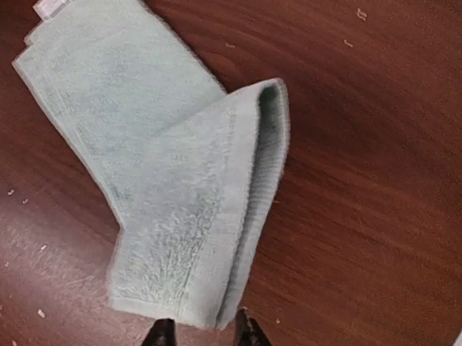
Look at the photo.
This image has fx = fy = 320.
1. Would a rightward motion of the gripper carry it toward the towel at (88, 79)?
no
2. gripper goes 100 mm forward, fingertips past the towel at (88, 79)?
no
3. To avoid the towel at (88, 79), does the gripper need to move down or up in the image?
down
